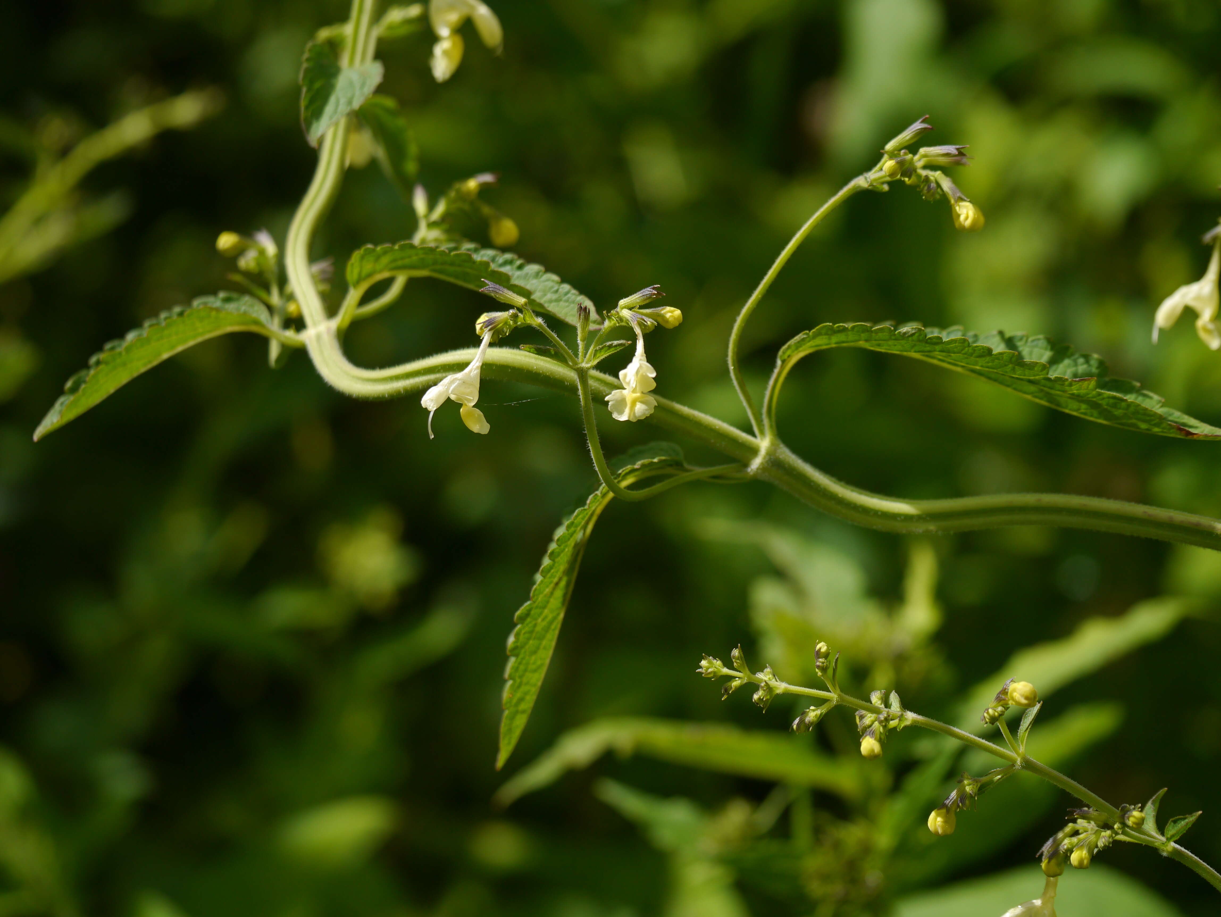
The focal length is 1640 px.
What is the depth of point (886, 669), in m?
0.315
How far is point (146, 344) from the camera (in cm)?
24.2
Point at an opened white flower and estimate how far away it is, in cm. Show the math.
Pixel: (460, 393)
Edge pixels: (430, 438), (489, 333)
Size in the image = √((489 - 430)² + (438 - 333)²) = 120 px
Physical size ≈ 1.6 cm
Depth = focal length · physical size / size in the image = 1640 · 1.6 / 120 = 21.9 cm
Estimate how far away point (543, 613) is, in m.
0.231
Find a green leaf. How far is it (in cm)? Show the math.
Pixel: (690, 754)
Edge pixels: (518, 772), (855, 761)
Size in the image = √((855 - 518)² + (772 - 761)²) = 337 px
Physical size ≈ 6.5 cm
Depth = focal length · physical size / size in the image = 1640 · 6.5 / 337 = 31.6 cm
